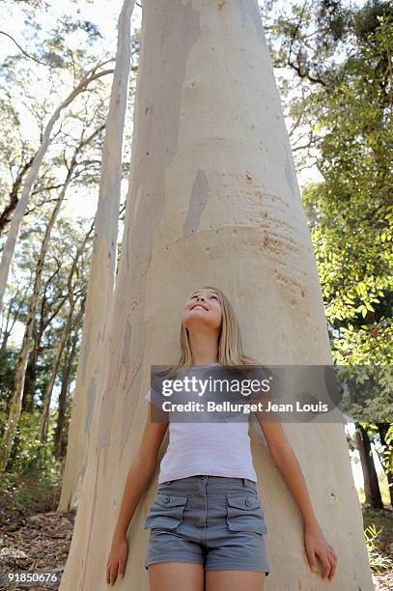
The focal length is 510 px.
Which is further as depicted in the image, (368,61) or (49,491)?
(49,491)

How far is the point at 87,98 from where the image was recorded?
11.1 meters

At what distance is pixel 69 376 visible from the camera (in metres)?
14.0

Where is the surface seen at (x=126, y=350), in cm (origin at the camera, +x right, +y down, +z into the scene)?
(-20, 16, 148)

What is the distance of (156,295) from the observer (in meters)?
1.44

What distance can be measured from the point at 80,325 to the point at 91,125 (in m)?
5.75

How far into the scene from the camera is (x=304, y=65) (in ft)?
25.6

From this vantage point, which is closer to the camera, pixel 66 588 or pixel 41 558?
pixel 66 588

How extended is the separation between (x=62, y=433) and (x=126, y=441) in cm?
1263

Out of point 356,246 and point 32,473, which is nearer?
point 356,246

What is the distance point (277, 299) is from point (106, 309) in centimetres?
514

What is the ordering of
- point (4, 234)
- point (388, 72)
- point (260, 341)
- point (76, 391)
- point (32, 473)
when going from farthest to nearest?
point (4, 234) → point (32, 473) → point (76, 391) → point (388, 72) → point (260, 341)

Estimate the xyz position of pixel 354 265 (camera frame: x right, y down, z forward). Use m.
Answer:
(1.26, -0.24, 4.08)

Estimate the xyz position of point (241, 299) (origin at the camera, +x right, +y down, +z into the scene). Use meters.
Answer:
(0.12, 0.01, 1.34)

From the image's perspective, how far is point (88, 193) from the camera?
12180 millimetres

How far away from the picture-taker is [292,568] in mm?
1081

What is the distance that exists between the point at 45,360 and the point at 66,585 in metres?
14.0

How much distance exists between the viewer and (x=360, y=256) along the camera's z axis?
13.4 feet

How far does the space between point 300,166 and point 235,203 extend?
869cm

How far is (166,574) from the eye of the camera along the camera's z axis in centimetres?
99

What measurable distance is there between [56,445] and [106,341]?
435 inches

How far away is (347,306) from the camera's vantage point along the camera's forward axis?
4.07 m

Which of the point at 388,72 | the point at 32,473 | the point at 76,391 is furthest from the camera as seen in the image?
the point at 32,473
